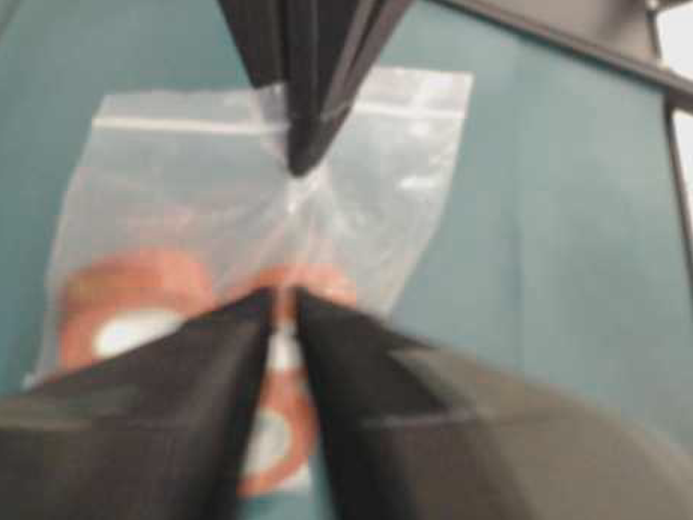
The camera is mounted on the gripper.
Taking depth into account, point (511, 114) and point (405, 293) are 8.2in apart.
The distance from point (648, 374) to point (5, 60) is 16.3in.
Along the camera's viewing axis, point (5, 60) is 21.2in out.
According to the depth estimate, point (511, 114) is 26.8in from the camera.
